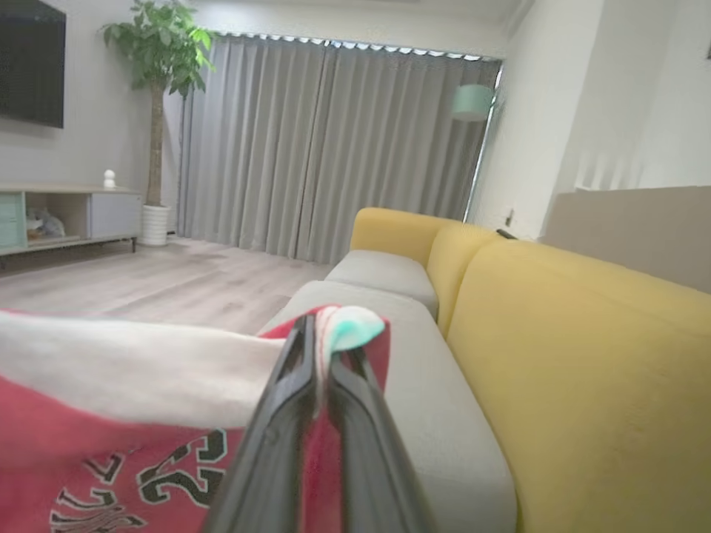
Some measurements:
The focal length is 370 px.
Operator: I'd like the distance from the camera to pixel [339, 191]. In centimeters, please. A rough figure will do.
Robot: 373 cm
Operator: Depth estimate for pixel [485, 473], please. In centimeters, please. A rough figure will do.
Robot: 60 cm
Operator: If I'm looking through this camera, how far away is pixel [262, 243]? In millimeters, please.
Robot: 3873 mm
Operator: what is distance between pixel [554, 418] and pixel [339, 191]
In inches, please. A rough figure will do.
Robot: 131 in
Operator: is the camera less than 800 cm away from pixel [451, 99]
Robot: yes
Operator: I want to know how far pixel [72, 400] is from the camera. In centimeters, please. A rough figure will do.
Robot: 9 cm
